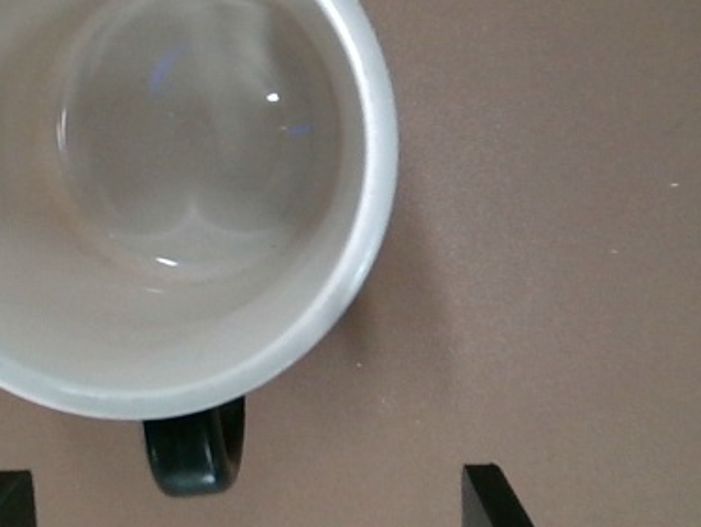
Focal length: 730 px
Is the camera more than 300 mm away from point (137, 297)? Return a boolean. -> False
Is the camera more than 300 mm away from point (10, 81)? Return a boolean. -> False
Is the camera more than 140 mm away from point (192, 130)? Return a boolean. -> True
